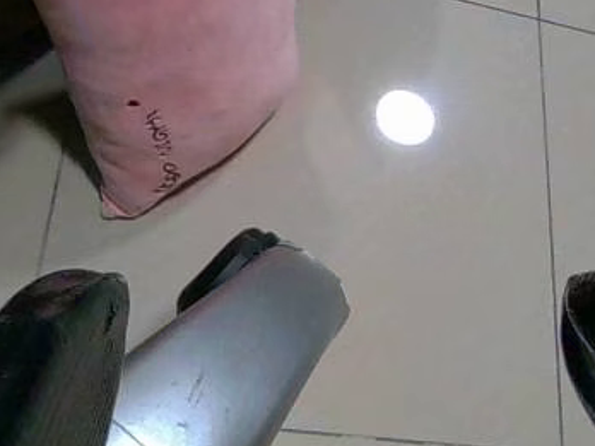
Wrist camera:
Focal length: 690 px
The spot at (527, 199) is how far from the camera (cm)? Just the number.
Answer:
84.3
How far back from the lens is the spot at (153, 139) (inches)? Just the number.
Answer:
23.8
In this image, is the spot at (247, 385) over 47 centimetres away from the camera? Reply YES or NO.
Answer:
NO
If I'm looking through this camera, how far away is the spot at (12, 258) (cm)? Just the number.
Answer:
66.9
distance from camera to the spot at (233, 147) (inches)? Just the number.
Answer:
28.4
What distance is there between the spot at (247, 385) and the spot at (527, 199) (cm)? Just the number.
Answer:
67.5
